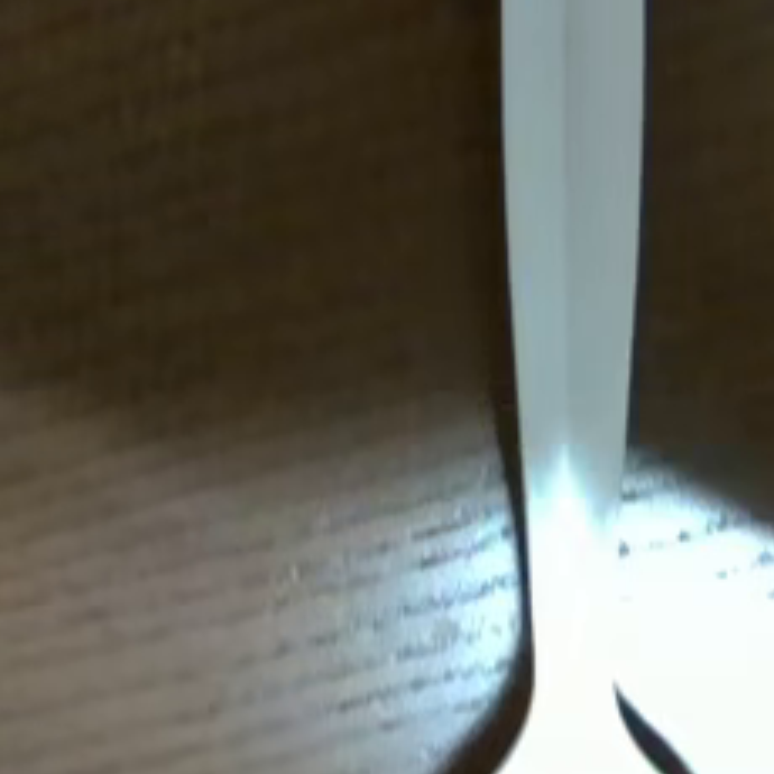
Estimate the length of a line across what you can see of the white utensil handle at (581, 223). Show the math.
Physical span ≈ 1.1 cm
Edge pixels: (509, 223), (637, 223)
Span in pixels = 637 - 509 = 128 px
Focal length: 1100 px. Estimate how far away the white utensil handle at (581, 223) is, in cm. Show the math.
Distance = focal length · physical span / span in pixels = 1100 · 1.1 / 128 = 9.5 cm
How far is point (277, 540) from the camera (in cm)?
10.8
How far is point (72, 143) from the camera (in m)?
0.10
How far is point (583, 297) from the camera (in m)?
0.10
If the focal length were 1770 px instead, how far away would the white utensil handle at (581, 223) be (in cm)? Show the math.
Distance = focal length · physical span / span in pixels = 1770 · 1.1 / 128 = 15.2 cm
